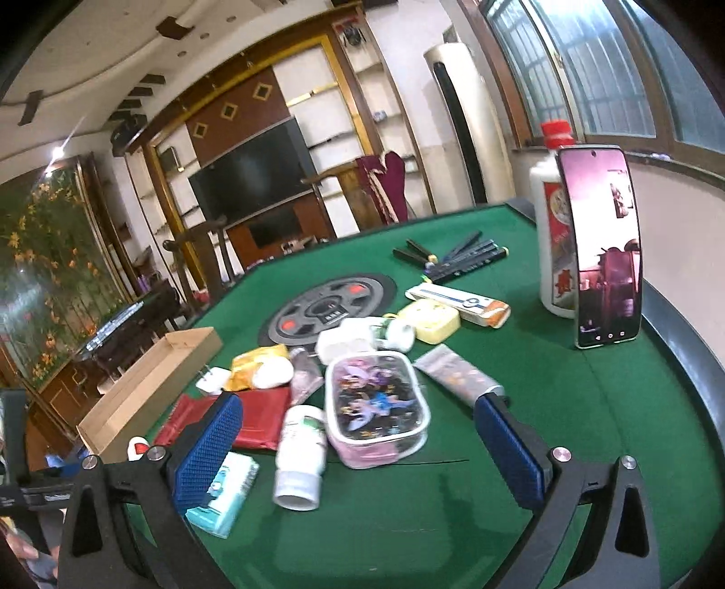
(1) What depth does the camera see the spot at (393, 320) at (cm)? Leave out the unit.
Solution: 27.6
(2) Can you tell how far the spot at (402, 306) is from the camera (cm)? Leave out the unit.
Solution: 36.1
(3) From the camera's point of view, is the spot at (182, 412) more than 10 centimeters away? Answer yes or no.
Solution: yes
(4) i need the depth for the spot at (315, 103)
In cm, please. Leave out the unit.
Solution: 185.6
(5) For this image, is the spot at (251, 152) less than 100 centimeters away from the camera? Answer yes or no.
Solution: no
